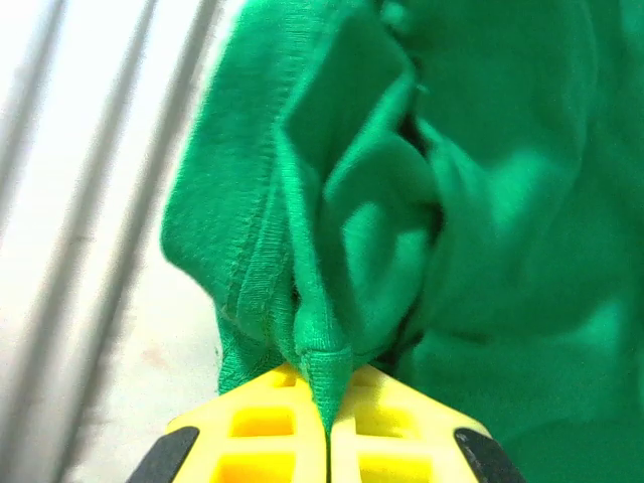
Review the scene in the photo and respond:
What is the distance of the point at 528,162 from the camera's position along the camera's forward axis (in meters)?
0.111

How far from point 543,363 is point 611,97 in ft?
0.294

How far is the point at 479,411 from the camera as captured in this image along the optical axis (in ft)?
0.376

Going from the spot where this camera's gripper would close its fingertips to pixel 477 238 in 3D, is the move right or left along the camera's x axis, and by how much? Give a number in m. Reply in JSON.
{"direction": "right", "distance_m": 0.039}

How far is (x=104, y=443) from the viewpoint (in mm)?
143

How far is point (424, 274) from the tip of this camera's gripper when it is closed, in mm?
35

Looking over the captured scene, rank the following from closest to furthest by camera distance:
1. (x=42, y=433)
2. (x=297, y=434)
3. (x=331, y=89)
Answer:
(x=297, y=434)
(x=331, y=89)
(x=42, y=433)

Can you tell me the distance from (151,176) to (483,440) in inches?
5.34

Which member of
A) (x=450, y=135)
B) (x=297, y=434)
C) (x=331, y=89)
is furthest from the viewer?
(x=450, y=135)

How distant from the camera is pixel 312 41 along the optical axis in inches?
3.16

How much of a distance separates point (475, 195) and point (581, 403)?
0.080 metres

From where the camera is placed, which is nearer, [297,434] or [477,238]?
[297,434]

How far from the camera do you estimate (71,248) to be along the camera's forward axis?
14.3 centimetres

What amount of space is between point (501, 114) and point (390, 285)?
6.0 cm

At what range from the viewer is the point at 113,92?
146 mm

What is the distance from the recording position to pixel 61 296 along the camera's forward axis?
0.142 metres

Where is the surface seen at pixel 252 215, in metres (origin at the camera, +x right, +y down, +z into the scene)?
(-0.014, -0.005, 0.079)

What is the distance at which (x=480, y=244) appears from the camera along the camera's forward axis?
0.334 feet

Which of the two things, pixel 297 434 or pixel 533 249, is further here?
pixel 533 249

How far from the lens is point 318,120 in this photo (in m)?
0.083

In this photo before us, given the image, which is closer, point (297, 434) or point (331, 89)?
point (297, 434)

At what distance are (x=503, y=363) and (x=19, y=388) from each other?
0.164m

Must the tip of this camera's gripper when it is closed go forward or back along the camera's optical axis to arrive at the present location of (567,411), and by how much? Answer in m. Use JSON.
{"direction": "forward", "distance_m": 0.031}

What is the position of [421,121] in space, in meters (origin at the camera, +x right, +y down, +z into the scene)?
(0.026, -0.030, 0.100)

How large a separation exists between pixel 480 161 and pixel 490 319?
4.5 cm

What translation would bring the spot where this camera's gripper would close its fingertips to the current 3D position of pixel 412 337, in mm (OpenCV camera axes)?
(23, -8, 11)

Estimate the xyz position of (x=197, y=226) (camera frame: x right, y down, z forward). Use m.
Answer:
(-0.025, -0.003, 0.080)
